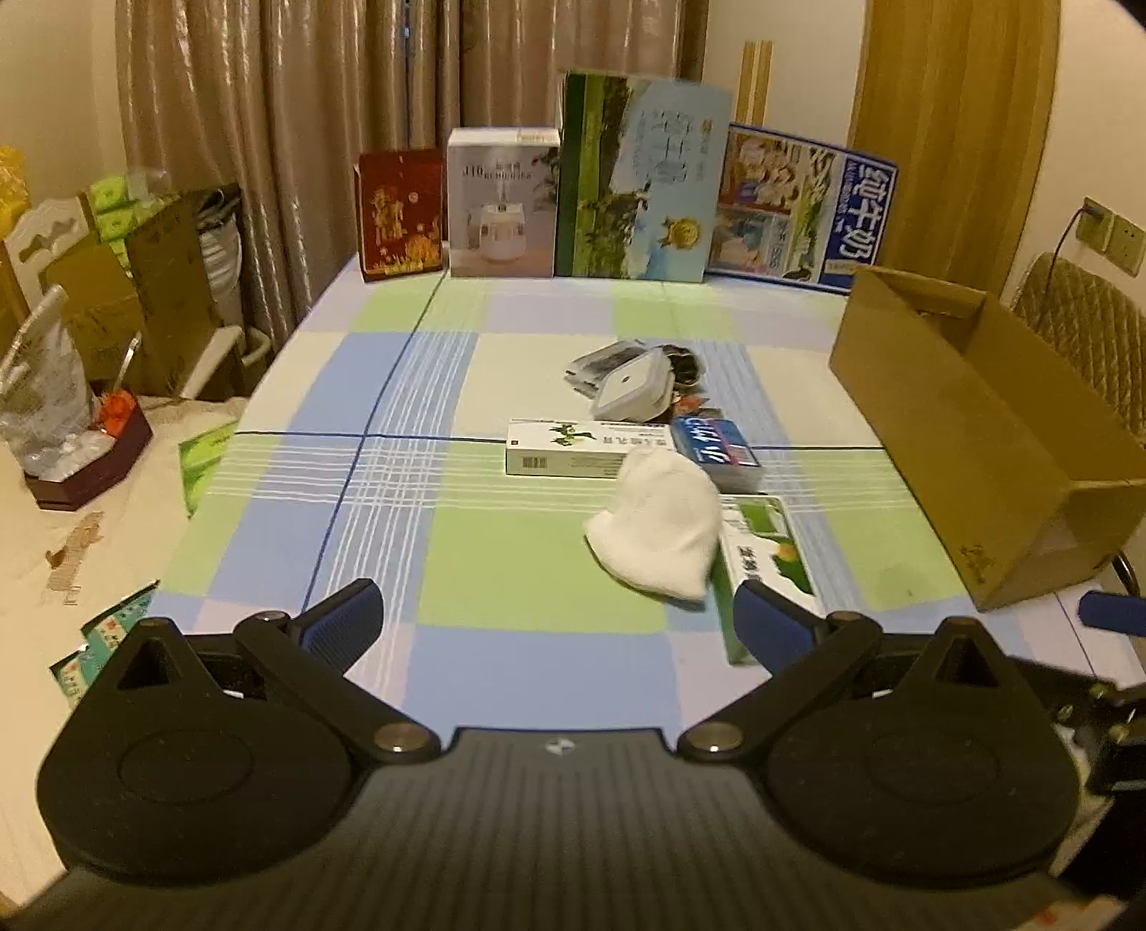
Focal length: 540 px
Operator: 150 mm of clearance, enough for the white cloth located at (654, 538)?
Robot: yes
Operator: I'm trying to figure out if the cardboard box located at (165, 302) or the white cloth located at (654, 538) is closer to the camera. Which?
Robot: the white cloth
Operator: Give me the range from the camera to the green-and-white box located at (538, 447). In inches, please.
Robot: 15.3 in
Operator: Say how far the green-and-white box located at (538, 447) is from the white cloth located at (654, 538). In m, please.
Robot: 0.115 m
